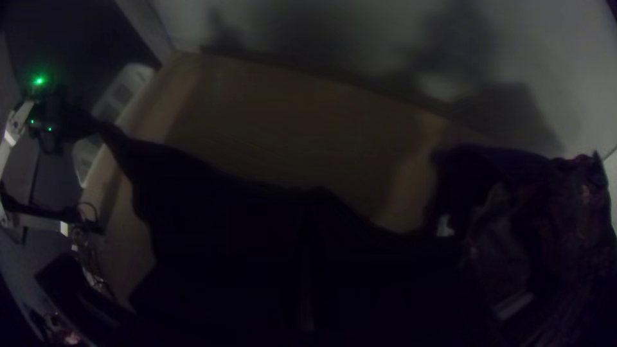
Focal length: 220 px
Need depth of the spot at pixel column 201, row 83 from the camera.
About 21.7in
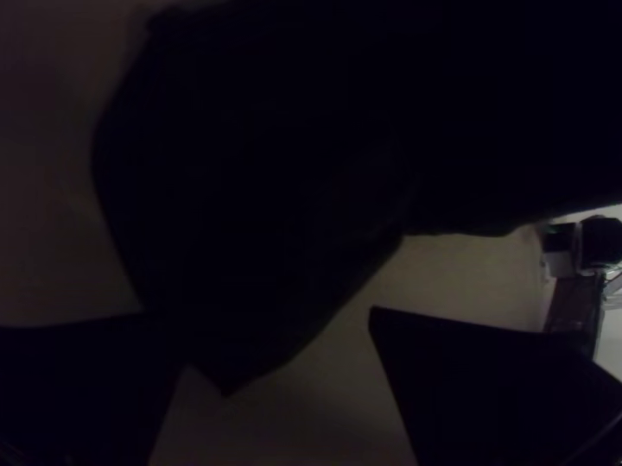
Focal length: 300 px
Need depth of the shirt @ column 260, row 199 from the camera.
About 5.9in
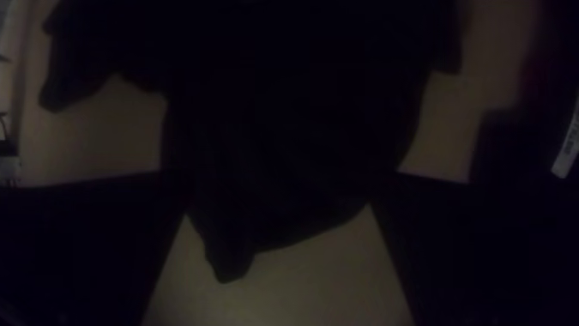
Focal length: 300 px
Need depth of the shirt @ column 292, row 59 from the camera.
About 6.9in
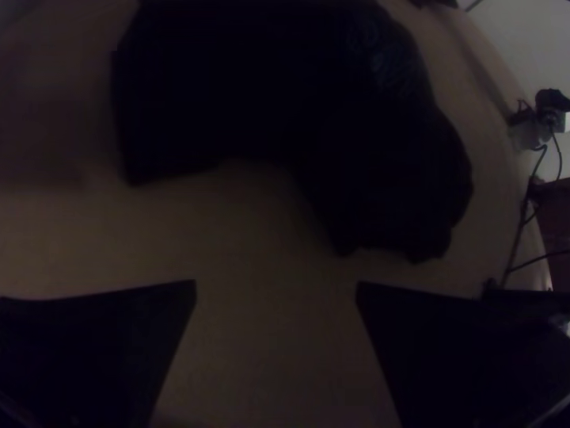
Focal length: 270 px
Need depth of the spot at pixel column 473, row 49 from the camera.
About 15.7in
